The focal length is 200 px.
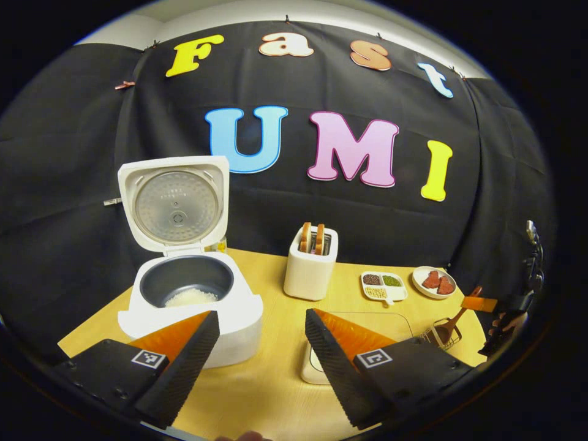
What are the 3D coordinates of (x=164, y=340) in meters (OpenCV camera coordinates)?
(-0.073, 0.083, 0.076)

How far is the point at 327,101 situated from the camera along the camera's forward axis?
1.904 ft

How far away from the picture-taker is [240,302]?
0.24 metres

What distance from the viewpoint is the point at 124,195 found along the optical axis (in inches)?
11.02

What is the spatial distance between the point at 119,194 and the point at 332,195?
0.95m

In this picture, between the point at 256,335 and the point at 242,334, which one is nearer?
the point at 242,334

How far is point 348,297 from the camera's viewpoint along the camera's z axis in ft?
1.67

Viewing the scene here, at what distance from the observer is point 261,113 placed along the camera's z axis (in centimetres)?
60.7

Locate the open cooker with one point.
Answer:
(190, 301)

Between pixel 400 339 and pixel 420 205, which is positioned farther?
pixel 420 205

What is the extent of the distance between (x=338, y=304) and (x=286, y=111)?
2.360ft

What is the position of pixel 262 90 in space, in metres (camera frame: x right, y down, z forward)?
(-0.089, -0.555, 0.574)

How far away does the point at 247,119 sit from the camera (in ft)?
2.02

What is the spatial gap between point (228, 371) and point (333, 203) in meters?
0.65

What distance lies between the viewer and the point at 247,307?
234mm

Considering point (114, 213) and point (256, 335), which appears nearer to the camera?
point (256, 335)

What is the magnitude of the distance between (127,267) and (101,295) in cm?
24.3

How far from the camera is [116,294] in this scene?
60.7 centimetres
